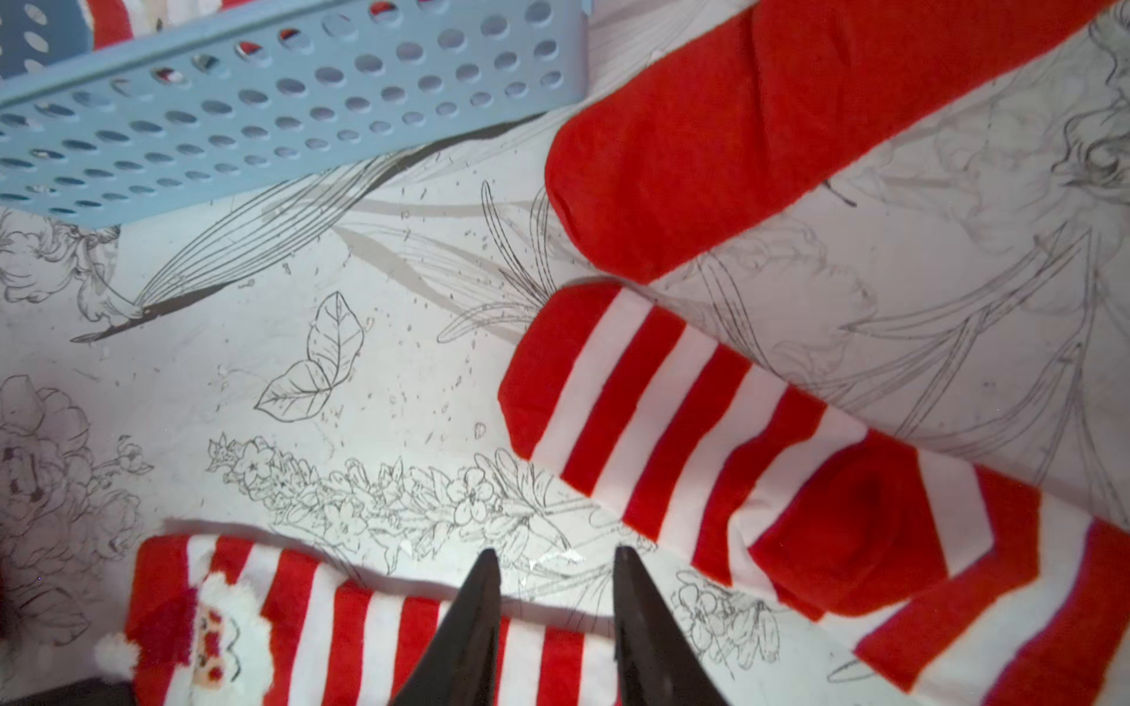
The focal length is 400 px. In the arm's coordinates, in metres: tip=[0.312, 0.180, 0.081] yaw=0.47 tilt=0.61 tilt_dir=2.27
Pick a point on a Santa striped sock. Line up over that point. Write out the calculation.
Santa striped sock: at (959, 575)
Spot straight below the gripper: (584, 501)
Error right in the picture ≈ 0.123 m
Error up in the picture ≈ -0.012 m
Picture right, in the arm's axes = (cos(yaw), sin(yaw)) = (cos(0.47), sin(0.47)) = (0.892, 0.453)
Picture up, in the arm's axes = (-sin(yaw), cos(yaw)) = (-0.453, 0.892)
Move = error right × picture right + error up × picture up = 0.123 × (0.892, 0.453) + (-0.012) × (-0.453, 0.892) = (0.115, 0.045) m
Target = tip + move = (0.312, 0.180) + (0.115, 0.045) = (0.427, 0.225) m
Length of the move = √(0.115² + 0.045²) = 0.123 m
Lined up already (within 0.02 m)? 0.123 ≥ 0.02, so no
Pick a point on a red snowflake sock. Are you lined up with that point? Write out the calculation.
Red snowflake sock: at (751, 113)
Spot straight below the gripper: (584, 501)
Error right in the picture ≈ 0.069 m
Error up in the picture ≈ 0.148 m
Picture right, in the arm's axes = (cos(yaw), sin(yaw)) = (cos(0.47), sin(0.47)) = (0.892, 0.453)
Picture up, in the arm's axes = (-sin(yaw), cos(yaw)) = (-0.453, 0.892)
Move = error right × picture right + error up × picture up = 0.069 × (0.892, 0.453) + 0.148 × (-0.453, 0.892) = (-0.005, 0.163) m
Target = tip + move = (0.312, 0.180) + (-0.005, 0.163) = (0.307, 0.343) m
Length of the move = √((-0.005)² + 0.163²) = 0.163 m
Lined up (within 0.02 m)? 0.163 ≥ 0.02, so no
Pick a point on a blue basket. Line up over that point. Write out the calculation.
Blue basket: at (280, 89)
Spot straight below the gripper: (584, 501)
Error right in the picture ≈ -0.102 m
Error up in the picture ≈ 0.140 m
Picture right, in the arm's axes = (cos(yaw), sin(yaw)) = (cos(0.47), sin(0.47)) = (0.892, 0.453)
Picture up, in the arm's axes = (-sin(yaw), cos(yaw)) = (-0.453, 0.892)
Move = error right × picture right + error up × picture up = -0.102 × (0.892, 0.453) + 0.140 × (-0.453, 0.892) = (-0.154, 0.079) m
Target = tip + move = (0.312, 0.180) + (-0.154, 0.079) = (0.158, 0.259) m
Length of the move = √((-0.154)² + 0.079²) = 0.173 m
Lined up already (within 0.02 m)? 0.173 ≥ 0.02, so no
